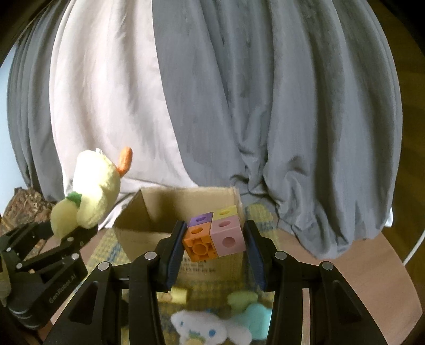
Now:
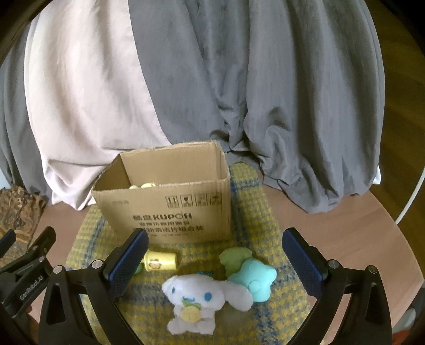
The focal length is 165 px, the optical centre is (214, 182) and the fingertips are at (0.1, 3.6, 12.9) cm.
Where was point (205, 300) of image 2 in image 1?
[209, 335]
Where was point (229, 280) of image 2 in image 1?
[233, 319]
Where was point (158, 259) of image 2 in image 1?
[171, 292]
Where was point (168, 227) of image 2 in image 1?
[183, 266]
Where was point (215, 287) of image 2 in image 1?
[220, 325]
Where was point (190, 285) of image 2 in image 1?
[197, 321]
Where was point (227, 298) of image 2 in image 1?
[229, 335]
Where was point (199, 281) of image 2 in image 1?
[206, 318]
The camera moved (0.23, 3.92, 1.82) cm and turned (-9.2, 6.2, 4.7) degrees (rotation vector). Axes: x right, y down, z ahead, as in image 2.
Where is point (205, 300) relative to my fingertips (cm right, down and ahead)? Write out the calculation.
In image 1: (209, 335)
Lens distortion: too large to triangulate
Depth by eye ≈ 16.7 cm
Right of the camera ≈ -1.2 cm
Down from the camera ≈ 14.8 cm
Offset = (right, down, depth) - fingertips = (-1.2, 14.8, 16.7) - (0.1, 3.6, 12.9) = (-1.3, 11.2, 3.8) cm
Between the fingers? no
